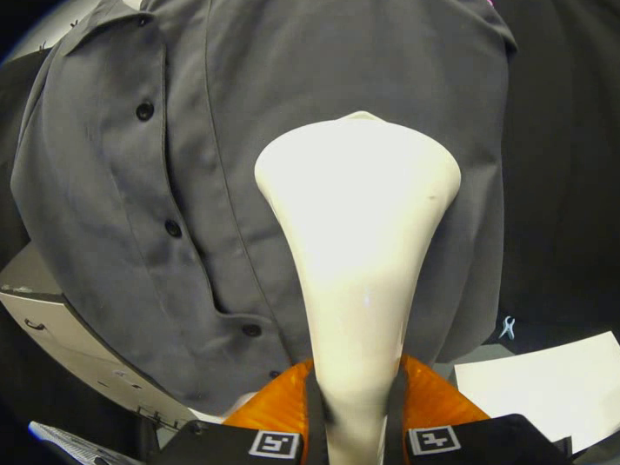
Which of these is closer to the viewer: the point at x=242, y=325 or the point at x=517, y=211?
The point at x=242, y=325
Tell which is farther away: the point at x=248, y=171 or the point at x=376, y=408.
The point at x=248, y=171
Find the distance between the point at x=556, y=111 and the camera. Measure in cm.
58.8 cm
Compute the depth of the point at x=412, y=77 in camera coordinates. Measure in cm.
14.1 cm
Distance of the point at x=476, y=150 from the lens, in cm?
15.5 cm
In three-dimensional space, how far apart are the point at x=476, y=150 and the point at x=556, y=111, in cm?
94.3 cm
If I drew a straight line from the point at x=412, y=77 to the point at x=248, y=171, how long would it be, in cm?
12.5 cm
